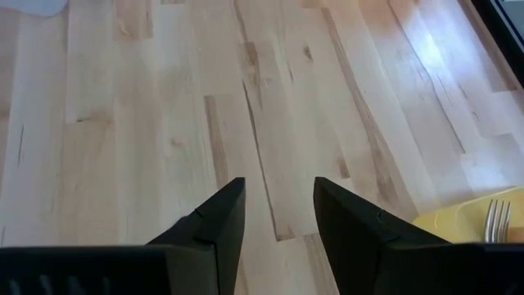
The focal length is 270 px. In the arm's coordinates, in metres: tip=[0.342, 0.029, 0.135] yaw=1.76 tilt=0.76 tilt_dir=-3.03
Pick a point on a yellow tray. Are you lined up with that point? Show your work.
Yellow tray: pixel (453, 222)
Spot straight below the gripper: (261, 227)
Offset right in the picture ≈ 0.193 m
Offset up in the picture ≈ 0.008 m
Picture right, in the arm's axes = (cos(yaw), sin(yaw)) = (cos(1.76), sin(1.76)) = (-0.188, 0.982)
Picture up, in the arm's axes = (-sin(yaw), cos(yaw)) = (-0.982, -0.188)
Move = offset right * picture right + offset up * picture up = 0.193 * (-0.188, 0.982) + 0.008 * (-0.982, -0.188) = (-0.044, 0.188) m
New position = tip + move = (0.342, 0.029) + (-0.044, 0.188) = (0.298, 0.217) m
Distance to move = sqrt((-0.044)^2 + 0.188^2) = 0.193 m
Lined up (within 0.02 m)? 0.193 >= 0.02, so no
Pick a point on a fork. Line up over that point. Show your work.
Fork: pixel (497, 218)
Spot straight below the gripper: (261, 227)
Offset right in the picture ≈ 0.242 m
Offset up in the picture ≈ 0.013 m
Picture right, in the arm's axes = (cos(yaw), sin(yaw)) = (cos(1.76), sin(1.76)) = (-0.188, 0.982)
Picture up, in the arm's axes = (-sin(yaw), cos(yaw)) = (-0.982, -0.188)
Move = offset right * picture right + offset up * picture up = 0.242 * (-0.188, 0.982) + 0.013 * (-0.982, -0.188) = (-0.058, 0.235) m
New position = tip + move = (0.342, 0.029) + (-0.058, 0.235) = (0.284, 0.264) m
Distance to move = sqrt((-0.058)^2 + 0.235^2) = 0.242 m
Already lined up (within 0.02 m)? 0.242 >= 0.02, so no
